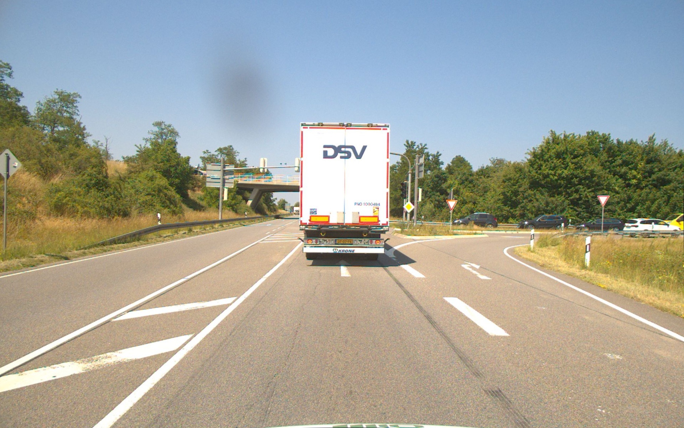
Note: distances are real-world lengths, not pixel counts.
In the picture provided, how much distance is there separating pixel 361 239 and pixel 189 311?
1065 cm

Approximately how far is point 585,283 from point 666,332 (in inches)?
231

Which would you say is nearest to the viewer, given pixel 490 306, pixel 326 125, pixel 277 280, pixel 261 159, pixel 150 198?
pixel 490 306

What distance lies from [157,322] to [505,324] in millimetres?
4717

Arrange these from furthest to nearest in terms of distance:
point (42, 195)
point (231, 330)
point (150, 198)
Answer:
point (150, 198) > point (42, 195) > point (231, 330)

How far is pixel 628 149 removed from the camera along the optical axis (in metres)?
62.9

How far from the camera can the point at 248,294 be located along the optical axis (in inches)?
404

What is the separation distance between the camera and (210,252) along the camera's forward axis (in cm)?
2034

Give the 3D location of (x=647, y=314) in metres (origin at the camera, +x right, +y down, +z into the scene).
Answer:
(4.70, 1.55, 9.02)

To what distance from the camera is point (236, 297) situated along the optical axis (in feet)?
32.6

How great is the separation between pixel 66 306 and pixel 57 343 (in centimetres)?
285

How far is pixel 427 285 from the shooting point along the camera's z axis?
1181cm

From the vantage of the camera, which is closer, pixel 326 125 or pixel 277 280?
pixel 277 280

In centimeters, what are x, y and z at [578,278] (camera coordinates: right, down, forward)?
(568, 160, 1418)

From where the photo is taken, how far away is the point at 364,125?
640 inches

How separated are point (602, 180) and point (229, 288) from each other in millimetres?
58349

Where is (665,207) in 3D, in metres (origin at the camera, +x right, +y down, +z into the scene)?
(33.09, -0.33, 59.88)

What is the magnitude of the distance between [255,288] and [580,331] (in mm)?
6013

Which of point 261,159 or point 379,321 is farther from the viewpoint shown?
point 261,159

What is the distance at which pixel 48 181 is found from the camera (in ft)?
124

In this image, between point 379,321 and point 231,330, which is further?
point 379,321

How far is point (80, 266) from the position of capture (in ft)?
49.9

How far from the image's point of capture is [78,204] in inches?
1277
